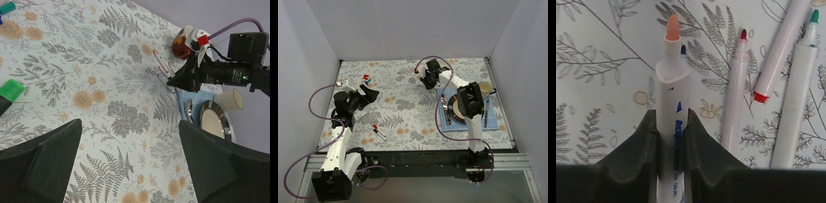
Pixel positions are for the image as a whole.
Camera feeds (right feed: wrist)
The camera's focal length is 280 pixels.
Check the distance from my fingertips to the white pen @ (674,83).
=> Approximately 2.2 in
